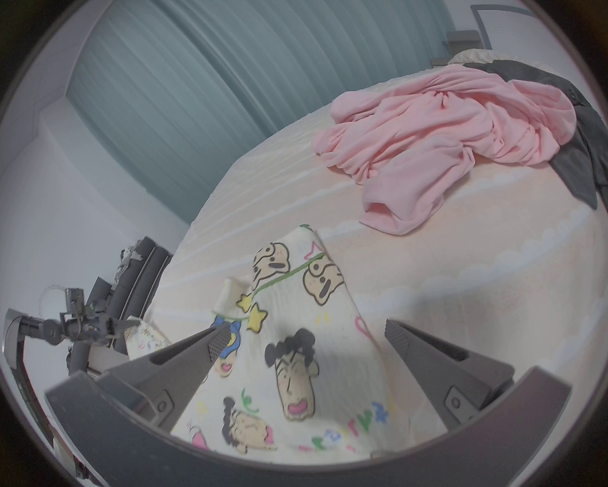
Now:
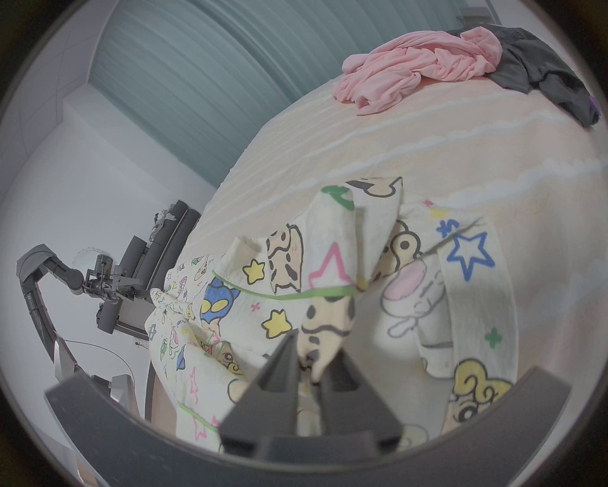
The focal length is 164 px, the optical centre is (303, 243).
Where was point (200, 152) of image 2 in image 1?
[169, 184]
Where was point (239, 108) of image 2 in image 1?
[209, 140]
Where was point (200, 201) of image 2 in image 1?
[169, 237]
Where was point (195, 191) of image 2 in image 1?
[162, 227]
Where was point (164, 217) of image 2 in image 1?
[130, 255]
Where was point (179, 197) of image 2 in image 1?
[145, 233]
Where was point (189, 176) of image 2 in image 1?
[157, 209]
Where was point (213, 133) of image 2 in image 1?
[183, 165]
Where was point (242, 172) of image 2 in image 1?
[197, 248]
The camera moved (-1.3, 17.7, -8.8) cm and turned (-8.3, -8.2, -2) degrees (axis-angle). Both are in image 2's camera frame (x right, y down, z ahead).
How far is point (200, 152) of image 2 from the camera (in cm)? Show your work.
Same point in image 1: (169, 184)
Lens distortion: too large to triangulate
Depth: about 160.7 cm
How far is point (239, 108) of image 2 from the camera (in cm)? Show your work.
Same point in image 1: (209, 140)
Lens distortion: too large to triangulate
Depth: about 120.1 cm
